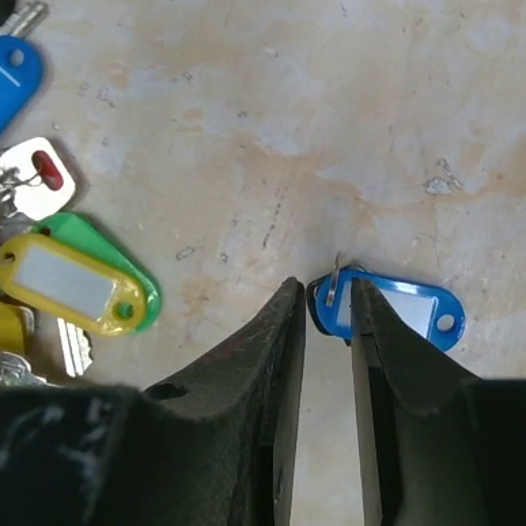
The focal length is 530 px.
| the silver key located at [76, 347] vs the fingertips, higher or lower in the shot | Lower. |
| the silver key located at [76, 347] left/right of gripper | Left. |
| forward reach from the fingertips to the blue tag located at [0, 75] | 0.06m. |
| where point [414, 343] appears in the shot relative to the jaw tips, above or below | Below. |
